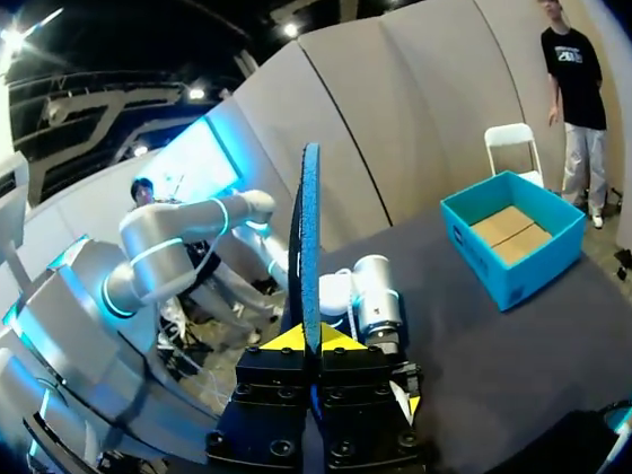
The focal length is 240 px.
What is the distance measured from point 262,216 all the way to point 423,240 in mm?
557

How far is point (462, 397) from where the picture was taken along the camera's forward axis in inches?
12.36

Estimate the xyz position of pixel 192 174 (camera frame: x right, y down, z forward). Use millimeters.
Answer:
(-1096, -557, 1854)

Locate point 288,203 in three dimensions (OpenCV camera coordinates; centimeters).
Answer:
(-25.6, -30.9, 218.1)

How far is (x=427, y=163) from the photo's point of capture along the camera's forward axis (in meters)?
1.565

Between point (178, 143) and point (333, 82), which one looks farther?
point (178, 143)

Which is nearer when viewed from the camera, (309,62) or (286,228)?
(309,62)

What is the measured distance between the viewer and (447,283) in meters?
0.578

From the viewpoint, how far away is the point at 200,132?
66.46 inches

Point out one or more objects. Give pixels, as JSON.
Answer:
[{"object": "insole", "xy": [309, 243]}]

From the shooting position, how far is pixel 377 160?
5.226 feet

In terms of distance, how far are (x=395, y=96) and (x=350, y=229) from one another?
1.166m

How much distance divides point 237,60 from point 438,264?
3.695 m

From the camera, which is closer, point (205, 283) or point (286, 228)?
point (205, 283)

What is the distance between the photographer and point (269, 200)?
73.9 centimetres

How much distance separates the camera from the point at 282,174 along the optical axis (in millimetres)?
2055

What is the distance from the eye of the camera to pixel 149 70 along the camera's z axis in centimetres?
229.6

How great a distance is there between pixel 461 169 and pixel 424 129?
0.440 m
